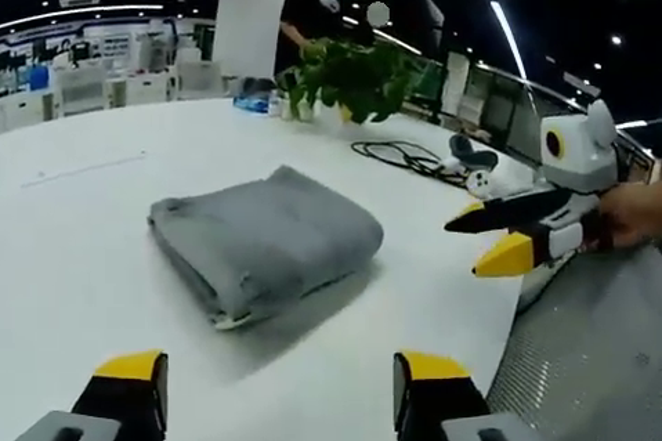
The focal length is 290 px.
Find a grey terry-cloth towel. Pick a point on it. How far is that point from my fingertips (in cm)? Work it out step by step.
Where the fingertips would meet: at (288, 336), depth ≈ 12.4 cm
Grey terry-cloth towel: at (254, 245), depth ≈ 21.1 cm
Ahead = object depth - fingertip depth = 21.1 - 12.4 = 8.7 cm
Right of the fingertips ≈ -2.6 cm
Down from the fingertips ≈ -3.4 cm
Total distance = sqrt(ahead^2 + right^2 + down^2) = sqrt(8.7^2 + (-2.6)^2 + (-3.4)^2) = 9.7 cm
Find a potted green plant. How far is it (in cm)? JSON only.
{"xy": [360, 79], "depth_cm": 65.7}
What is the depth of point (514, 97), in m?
4.032
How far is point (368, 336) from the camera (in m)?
0.213
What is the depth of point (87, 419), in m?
0.050
